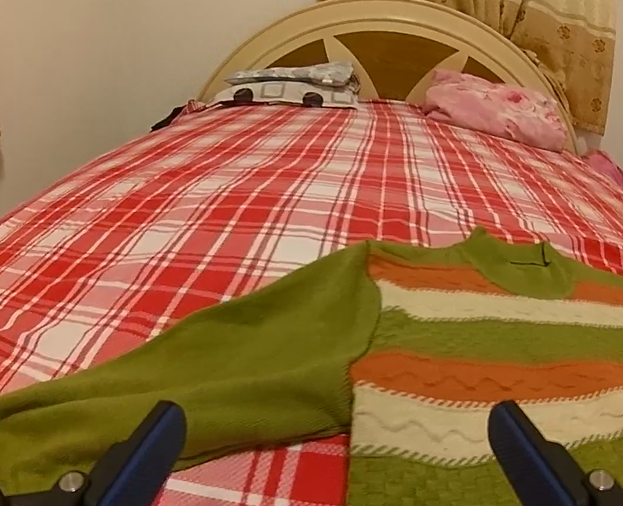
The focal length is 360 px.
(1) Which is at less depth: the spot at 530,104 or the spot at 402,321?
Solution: spot at 402,321
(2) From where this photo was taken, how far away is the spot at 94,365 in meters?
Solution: 0.220
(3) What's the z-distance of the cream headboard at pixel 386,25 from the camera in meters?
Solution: 1.367
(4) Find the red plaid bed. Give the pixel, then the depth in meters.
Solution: 226,228, 0.396 metres
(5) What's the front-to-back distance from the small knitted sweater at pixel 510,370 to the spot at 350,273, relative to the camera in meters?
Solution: 0.082
